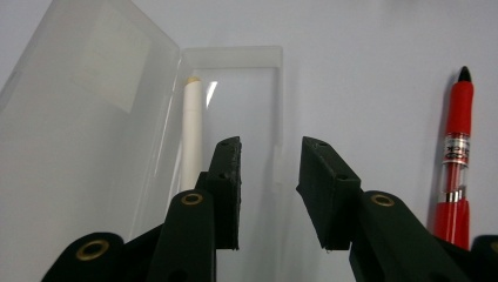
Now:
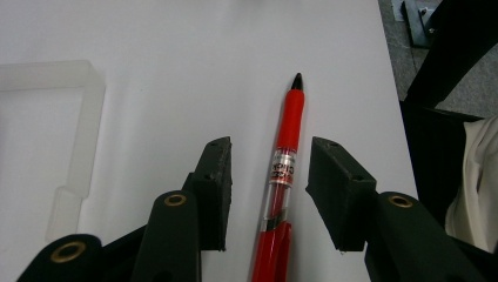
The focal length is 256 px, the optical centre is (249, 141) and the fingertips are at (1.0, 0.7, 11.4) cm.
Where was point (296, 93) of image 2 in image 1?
[465, 85]
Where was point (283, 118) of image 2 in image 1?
[450, 107]
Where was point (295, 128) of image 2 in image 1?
[466, 116]
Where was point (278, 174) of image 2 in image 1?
[455, 155]
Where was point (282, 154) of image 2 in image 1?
[456, 138]
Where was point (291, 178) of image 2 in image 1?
[468, 159]
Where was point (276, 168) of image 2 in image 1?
[453, 150]
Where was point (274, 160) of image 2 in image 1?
[447, 143]
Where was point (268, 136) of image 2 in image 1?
[433, 125]
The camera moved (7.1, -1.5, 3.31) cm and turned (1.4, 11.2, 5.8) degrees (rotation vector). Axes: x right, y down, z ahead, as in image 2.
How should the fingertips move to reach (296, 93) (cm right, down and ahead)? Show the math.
Match in image 1: (465, 85)
Lens distortion: small
With the camera's turn undone = (465, 85) rotated by (-1.4, -11.2, -5.8) degrees = (385, 82)
Parallax in x = 385 - 296 = 89 px
Pixels from centre = 385 - 249 = 136 px
Depth = (focal length * move right - pixels from centre * move ahead) / parallax = (256 * 7.1 - 136 * 3.31) / 89 = (1817.6 - 450.16) / 89 = 1367.44 / 89 = 15.4 cm
Right of the camera = (x - centre x) * depth / focal length = (296 - 249) * 15.4 / 256 = 2.8 cm
Down from the camera = (y - centre y) * depth / focal length = (93 - 141) * 15.4 / 256 = -2.9 cm
From the fingertips = (right, down, depth) - fingertips = (2.8, -2.9, 15.4) - (1.0, 0.7, 11.4) = (1.8, -3.6, 4.0) cm
Would closing now pinch that exact spot? no
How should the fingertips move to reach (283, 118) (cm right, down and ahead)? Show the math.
Match in image 1: (450, 107)
Lens distortion: small
With the camera's turn undone = (450, 107) rotated by (-1.4, -11.2, -5.8) degrees = (375, 102)
Parallax in x = 375 - 283 = 92 px
Pixels from centre = 375 - 249 = 126 px
Depth = (focal length * move right - pixels from centre * move ahead) / parallax = (256 * 7.1 - 126 * 3.31) / 92 = (1817.6 - 417.06) / 92 = 1400.54 / 92 = 15.2 cm
Right of the camera = (x - centre x) * depth / focal length = (283 - 249) * 15.2 / 256 = 2.0 cm
Down from the camera = (y - centre y) * depth / focal length = (118 - 141) * 15.2 / 256 = -1.4 cm
From the fingertips = (right, down, depth) - fingertips = (2.0, -1.4, 15.2) - (1.0, 0.7, 11.4) = (1.0, -2.1, 3.8) cm
Would closing now pinch that exact spot? no
